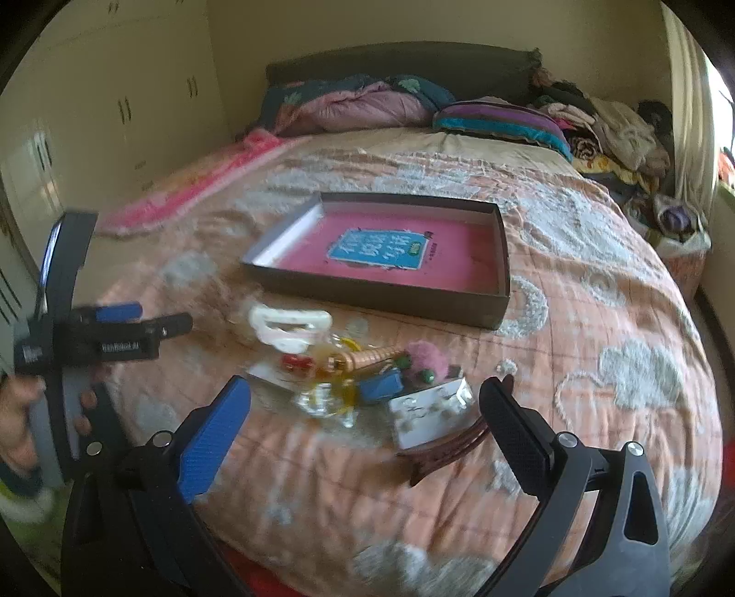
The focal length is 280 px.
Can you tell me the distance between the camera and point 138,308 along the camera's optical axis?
0.25 m

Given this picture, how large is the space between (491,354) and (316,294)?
18.8 cm

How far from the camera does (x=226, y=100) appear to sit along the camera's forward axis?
211.0cm

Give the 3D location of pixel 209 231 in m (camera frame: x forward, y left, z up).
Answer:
(0.487, 0.310, 0.139)

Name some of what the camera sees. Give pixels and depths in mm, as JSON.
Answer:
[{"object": "open pink-lined box", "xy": [381, 299], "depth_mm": 274}, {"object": "bed", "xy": [597, 331], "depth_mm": 228}]

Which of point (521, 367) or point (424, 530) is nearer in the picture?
point (424, 530)

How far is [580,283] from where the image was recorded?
0.28 meters

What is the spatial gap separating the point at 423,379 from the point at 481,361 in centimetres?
6.5

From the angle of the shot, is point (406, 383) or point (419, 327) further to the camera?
point (419, 327)

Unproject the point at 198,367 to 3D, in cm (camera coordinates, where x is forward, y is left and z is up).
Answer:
(25.7, 17.8, -7.1)

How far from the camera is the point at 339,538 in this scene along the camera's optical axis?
0.15m

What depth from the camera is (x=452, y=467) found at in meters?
0.17

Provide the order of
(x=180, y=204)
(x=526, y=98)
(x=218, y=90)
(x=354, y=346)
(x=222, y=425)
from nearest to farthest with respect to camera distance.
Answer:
(x=222, y=425) < (x=354, y=346) < (x=180, y=204) < (x=526, y=98) < (x=218, y=90)

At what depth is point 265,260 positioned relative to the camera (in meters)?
0.36

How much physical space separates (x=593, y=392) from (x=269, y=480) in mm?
290

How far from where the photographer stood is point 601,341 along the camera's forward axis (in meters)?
0.22

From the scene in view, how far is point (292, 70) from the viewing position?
67.08 inches

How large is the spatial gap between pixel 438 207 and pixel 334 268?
20.0 cm
